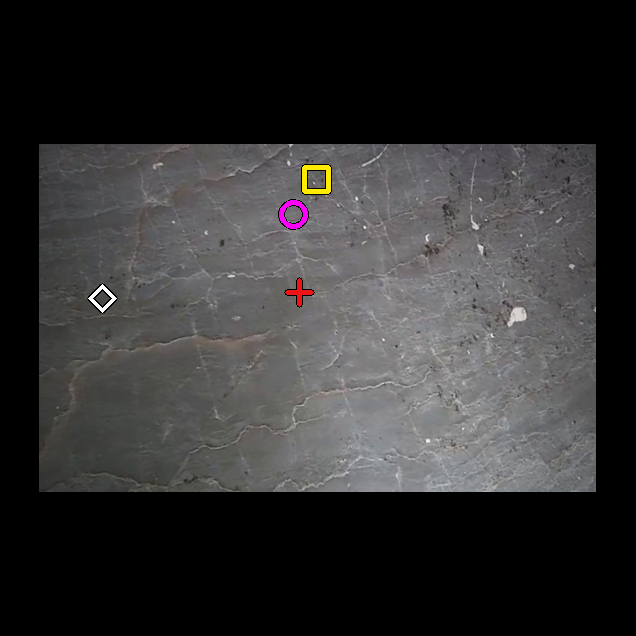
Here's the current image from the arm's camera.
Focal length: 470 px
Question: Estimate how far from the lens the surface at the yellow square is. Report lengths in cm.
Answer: About 24.0cm

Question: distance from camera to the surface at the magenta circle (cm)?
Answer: About 23.5cm

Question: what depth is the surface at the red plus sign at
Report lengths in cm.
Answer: About 22.8cm

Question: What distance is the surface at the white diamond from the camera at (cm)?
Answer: About 22.1cm

